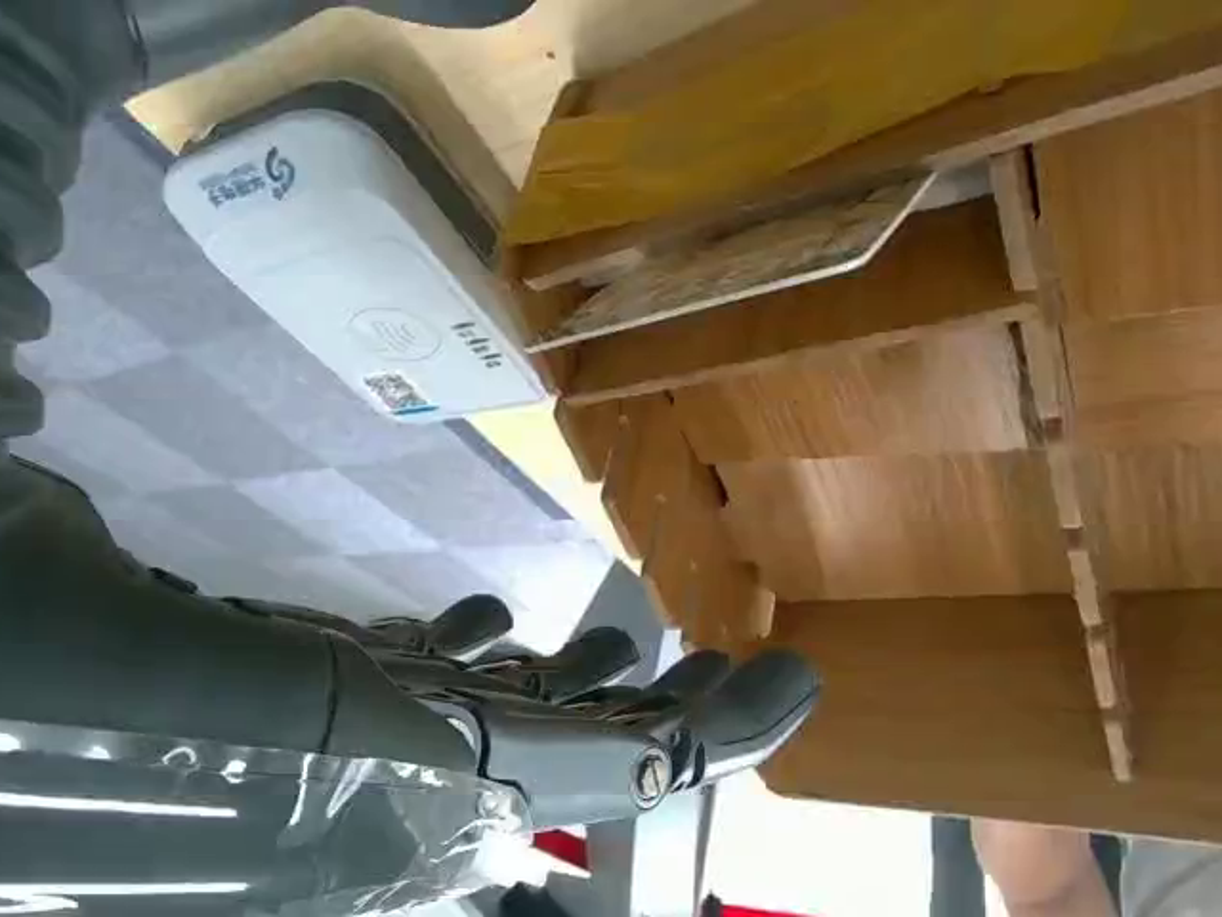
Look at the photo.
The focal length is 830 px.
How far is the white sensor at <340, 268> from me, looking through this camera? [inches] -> about 9.7 in
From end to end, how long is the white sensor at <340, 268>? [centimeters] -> about 11.8 cm
